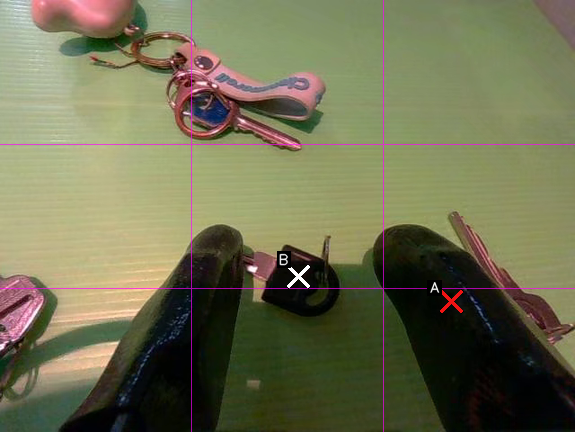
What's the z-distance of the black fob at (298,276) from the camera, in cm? Roughly 11.8 centimetres.
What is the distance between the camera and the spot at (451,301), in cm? Roughly 6.7 centimetres from the viewpoint.
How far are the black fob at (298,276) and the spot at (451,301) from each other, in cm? Looks like 5.8 centimetres.
